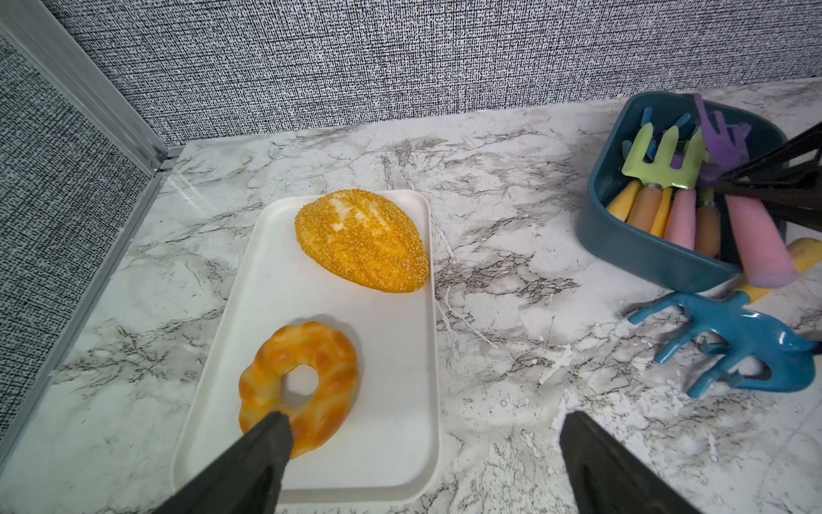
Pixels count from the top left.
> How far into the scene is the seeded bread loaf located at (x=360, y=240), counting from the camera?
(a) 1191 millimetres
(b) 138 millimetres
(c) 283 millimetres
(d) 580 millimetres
c
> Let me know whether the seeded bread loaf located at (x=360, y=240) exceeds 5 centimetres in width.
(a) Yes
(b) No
a
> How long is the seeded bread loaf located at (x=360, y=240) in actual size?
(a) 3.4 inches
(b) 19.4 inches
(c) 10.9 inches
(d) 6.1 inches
d
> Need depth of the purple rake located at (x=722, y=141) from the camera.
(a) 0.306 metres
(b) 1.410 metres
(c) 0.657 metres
a
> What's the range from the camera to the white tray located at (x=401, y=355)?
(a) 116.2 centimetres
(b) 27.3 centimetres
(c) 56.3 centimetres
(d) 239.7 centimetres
b
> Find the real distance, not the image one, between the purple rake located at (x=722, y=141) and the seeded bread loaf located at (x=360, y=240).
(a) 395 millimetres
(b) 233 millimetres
a
